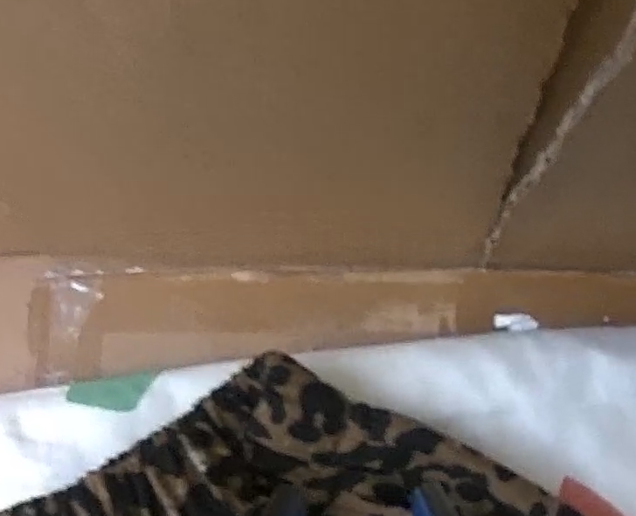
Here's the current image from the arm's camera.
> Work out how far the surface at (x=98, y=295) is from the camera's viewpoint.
29.5 cm
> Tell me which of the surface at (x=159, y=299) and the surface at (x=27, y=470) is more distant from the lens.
the surface at (x=159, y=299)
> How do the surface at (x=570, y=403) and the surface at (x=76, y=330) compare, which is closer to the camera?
the surface at (x=570, y=403)
